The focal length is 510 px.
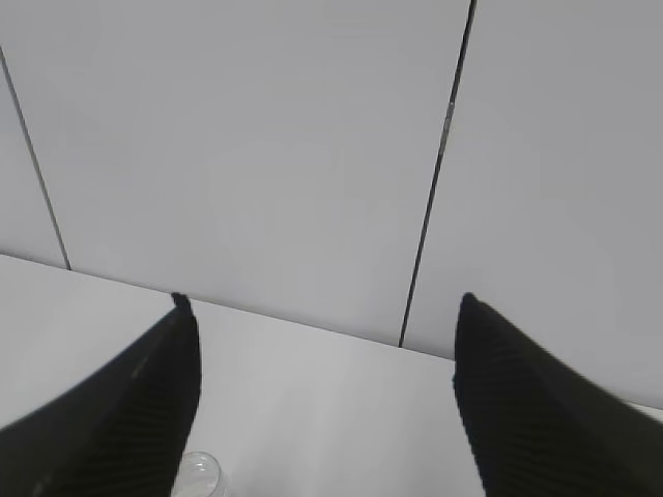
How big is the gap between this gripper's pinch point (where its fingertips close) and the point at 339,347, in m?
0.43

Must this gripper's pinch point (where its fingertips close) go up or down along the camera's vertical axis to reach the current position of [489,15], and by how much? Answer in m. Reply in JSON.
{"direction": "up", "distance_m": 0.167}

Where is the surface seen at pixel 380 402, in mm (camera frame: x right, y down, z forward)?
(45, 166, 489)

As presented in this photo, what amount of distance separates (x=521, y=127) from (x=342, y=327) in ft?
0.94

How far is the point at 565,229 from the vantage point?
41.6 cm

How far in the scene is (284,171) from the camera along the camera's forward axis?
0.45m

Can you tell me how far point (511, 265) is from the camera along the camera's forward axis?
0.45 m

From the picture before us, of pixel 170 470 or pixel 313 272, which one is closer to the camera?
pixel 170 470

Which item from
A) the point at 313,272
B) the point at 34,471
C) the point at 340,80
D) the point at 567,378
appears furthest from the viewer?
the point at 313,272

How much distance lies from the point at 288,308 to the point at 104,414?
19.25 inches

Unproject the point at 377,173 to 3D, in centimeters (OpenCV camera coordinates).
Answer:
(3.7, -4.8, 43.0)

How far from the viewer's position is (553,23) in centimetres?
33.1

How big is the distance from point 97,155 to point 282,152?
19.6 centimetres

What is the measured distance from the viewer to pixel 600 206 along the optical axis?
397 millimetres

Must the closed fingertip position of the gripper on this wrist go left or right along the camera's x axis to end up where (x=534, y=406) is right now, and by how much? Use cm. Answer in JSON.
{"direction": "right", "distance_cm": 3.4}

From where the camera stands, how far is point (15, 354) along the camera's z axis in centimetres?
51.9

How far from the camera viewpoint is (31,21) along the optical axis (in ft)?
1.42

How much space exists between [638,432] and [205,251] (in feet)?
1.65

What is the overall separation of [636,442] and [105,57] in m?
0.47

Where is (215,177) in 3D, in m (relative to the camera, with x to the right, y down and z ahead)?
(-0.111, -0.049, 0.479)

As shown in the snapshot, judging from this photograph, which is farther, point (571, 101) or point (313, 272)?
point (313, 272)

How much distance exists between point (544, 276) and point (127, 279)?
45.6 cm

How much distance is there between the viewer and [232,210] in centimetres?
49.8

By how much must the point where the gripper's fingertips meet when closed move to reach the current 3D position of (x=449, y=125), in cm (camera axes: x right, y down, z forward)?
(9.0, -10.5, 26.9)

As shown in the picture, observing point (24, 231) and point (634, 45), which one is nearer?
point (634, 45)

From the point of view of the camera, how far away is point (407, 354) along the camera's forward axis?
0.53 metres

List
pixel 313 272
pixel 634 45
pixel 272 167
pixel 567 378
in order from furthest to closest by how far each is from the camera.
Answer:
pixel 313 272, pixel 272 167, pixel 634 45, pixel 567 378
